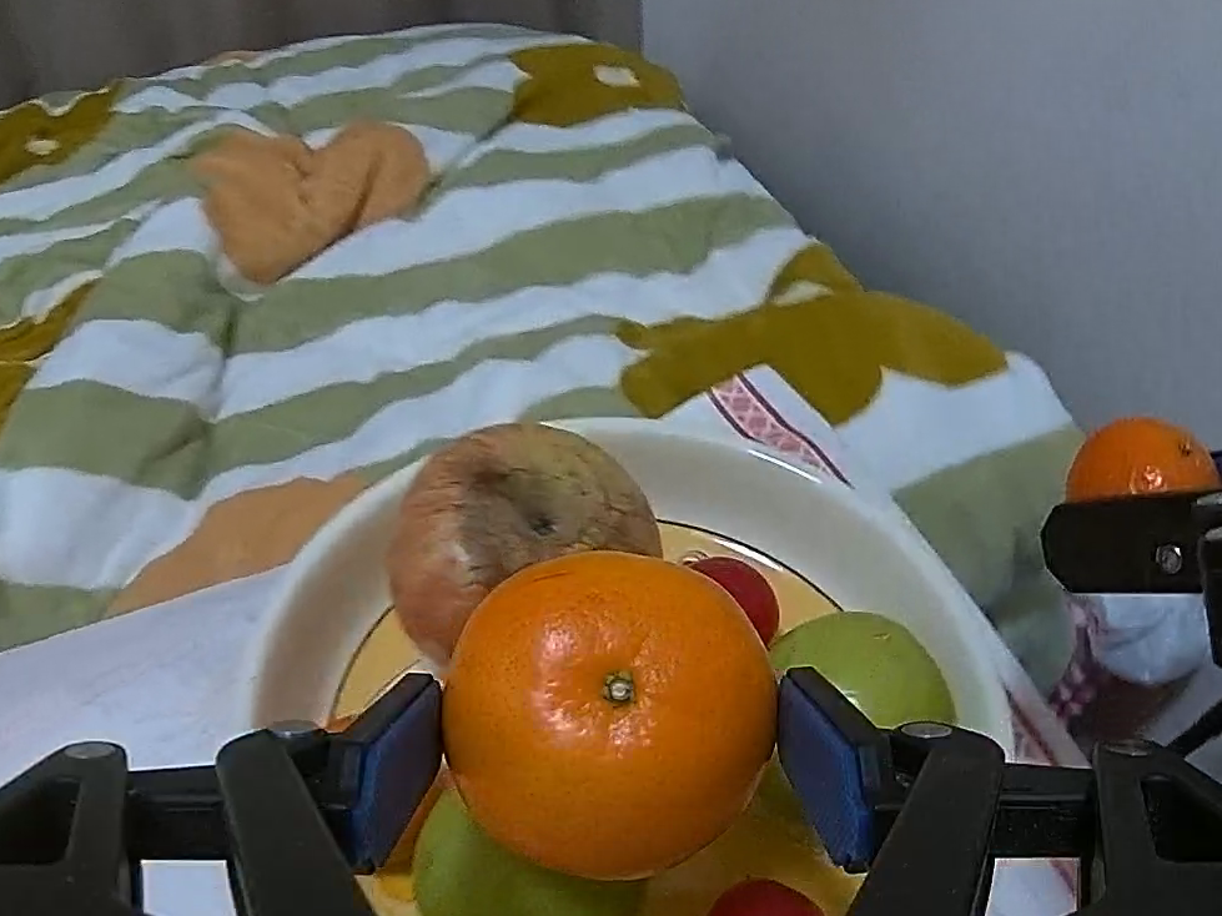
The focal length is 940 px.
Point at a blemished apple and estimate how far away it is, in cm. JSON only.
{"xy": [512, 497], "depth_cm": 22.8}
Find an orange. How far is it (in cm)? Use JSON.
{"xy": [609, 711], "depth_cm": 13.4}
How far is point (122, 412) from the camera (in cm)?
53.9
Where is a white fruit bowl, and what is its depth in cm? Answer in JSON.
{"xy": [838, 537], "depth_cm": 27.9}
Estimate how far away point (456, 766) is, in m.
0.144
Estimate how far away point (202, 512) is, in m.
0.534
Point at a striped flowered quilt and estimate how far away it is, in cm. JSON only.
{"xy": [40, 368], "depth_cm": 55.5}
